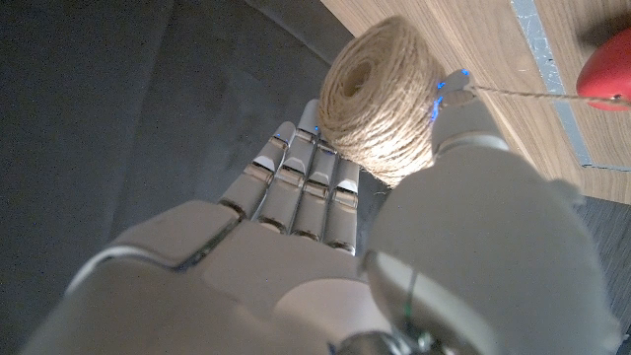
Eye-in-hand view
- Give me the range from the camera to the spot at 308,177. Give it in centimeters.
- 12cm.
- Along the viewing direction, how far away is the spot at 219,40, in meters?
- 0.36m.
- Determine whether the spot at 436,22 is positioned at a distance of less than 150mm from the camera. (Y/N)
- N.
